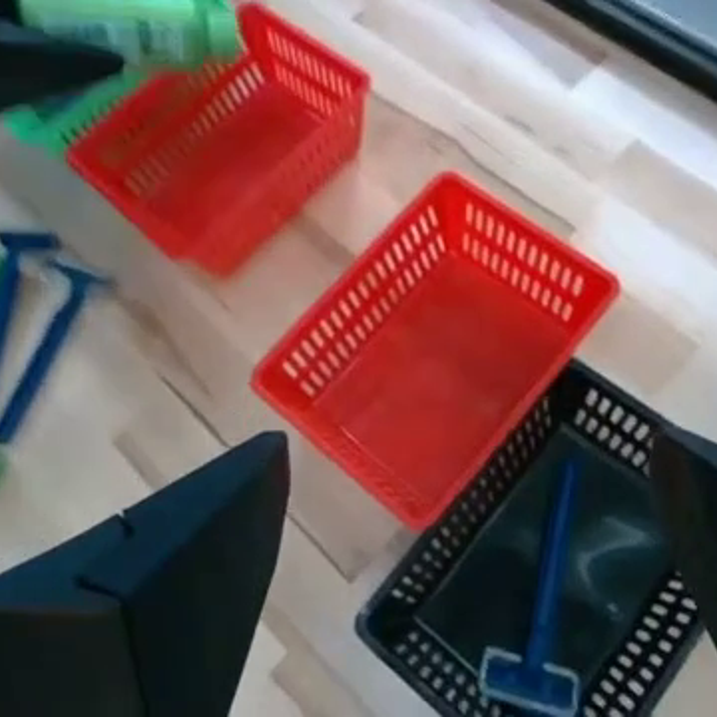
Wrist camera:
To bring the jaws onto the blue razor-like stick near (542, 596) vertically in the wrist view, the gripper should travel 15.6 centimetres down.
Relative to the jaws, the side-to-side position of the blue razor-like stick near (542, 596) is 4.5 centimetres right.
Along where the gripper points, the separation between its tips and the blue razor-like stick near (542, 596) is 14.9 centimetres.
